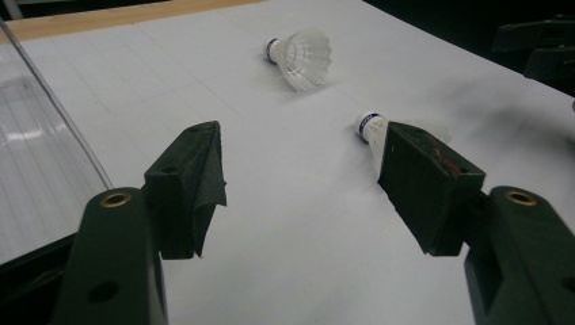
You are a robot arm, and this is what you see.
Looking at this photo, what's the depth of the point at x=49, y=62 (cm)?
28.4 cm
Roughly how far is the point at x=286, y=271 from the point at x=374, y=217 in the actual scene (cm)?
8.0 cm
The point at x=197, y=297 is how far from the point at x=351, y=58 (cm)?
34.3 cm
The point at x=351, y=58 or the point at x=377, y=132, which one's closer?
the point at x=377, y=132
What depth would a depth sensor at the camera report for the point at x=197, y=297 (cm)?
16.0 cm
